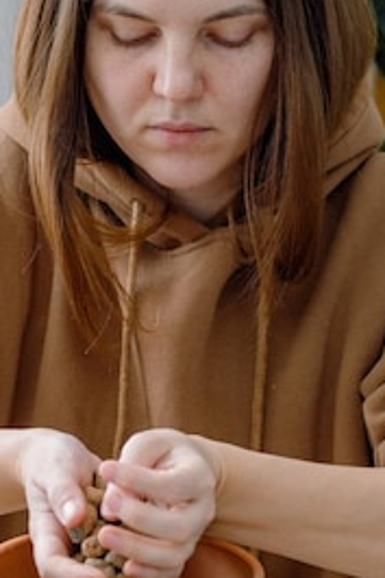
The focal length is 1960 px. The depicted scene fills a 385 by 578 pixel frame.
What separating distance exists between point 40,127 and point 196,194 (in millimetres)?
163

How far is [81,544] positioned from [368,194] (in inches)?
19.3

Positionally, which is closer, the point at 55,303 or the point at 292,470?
the point at 292,470

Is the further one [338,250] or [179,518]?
[338,250]

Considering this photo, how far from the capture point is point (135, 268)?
169 cm

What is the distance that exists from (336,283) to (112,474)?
0.41 m

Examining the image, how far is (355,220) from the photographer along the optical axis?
5.46ft

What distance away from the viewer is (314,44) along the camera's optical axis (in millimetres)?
1573

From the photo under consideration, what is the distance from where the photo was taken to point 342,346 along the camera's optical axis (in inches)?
65.8

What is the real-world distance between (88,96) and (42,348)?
0.24 meters

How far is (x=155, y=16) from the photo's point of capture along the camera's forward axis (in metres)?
1.50

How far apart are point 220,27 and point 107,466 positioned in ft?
1.26

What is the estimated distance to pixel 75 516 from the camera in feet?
4.23

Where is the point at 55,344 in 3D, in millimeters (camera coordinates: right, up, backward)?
(-118, -48, -1688)

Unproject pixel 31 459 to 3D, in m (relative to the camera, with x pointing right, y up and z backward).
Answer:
(-0.11, -0.12, -1.38)

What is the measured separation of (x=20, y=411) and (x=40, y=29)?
0.35m

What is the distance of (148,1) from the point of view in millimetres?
1501

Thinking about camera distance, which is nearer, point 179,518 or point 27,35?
point 179,518

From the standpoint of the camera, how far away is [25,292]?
1.69 metres

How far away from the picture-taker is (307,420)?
167 cm

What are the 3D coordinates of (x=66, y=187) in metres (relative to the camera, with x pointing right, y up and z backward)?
(-0.10, 0.08, -1.61)
